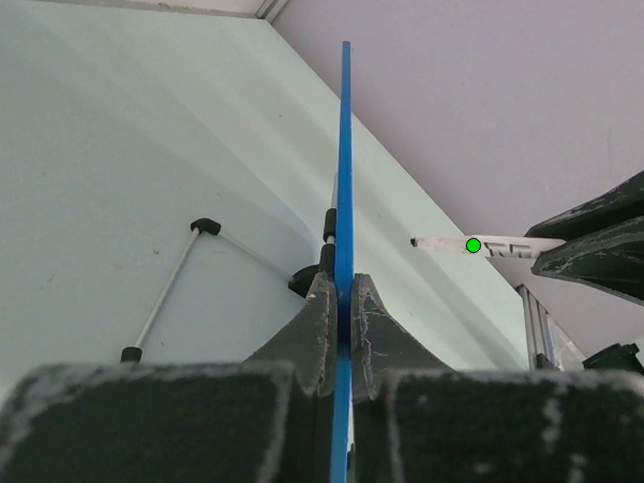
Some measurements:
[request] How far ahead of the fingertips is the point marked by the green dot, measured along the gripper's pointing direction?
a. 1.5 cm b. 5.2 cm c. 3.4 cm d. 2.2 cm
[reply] b
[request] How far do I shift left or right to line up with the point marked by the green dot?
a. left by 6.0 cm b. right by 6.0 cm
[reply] b
